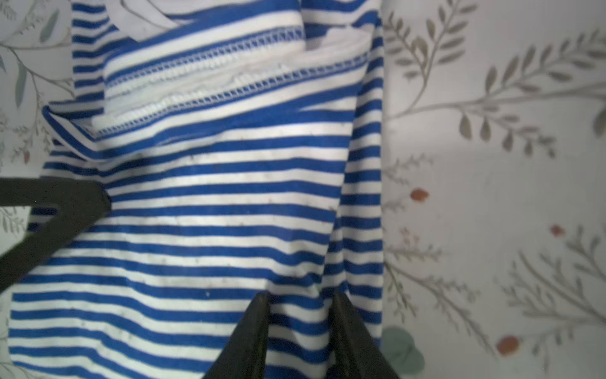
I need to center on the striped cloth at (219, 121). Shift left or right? Left
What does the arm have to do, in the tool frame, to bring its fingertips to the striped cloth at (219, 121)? Left by 38 mm, up by 69 mm and forward by 37 mm
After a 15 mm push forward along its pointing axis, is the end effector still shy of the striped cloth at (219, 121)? Yes
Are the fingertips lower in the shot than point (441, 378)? No
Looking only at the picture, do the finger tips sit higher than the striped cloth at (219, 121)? No
